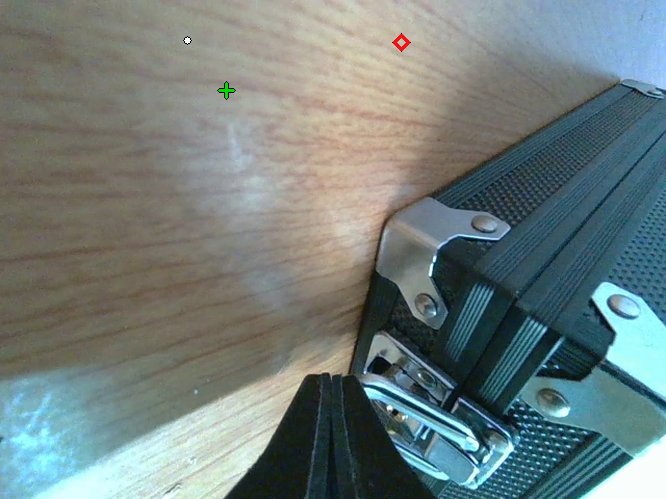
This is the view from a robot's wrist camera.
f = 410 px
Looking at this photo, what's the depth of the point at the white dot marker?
The depth is 1.6 in.

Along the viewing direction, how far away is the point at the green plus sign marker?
1.8 in or so.

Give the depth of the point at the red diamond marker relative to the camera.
I'd estimate 2.6 in.

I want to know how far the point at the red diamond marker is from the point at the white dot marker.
roughly 1.5 in

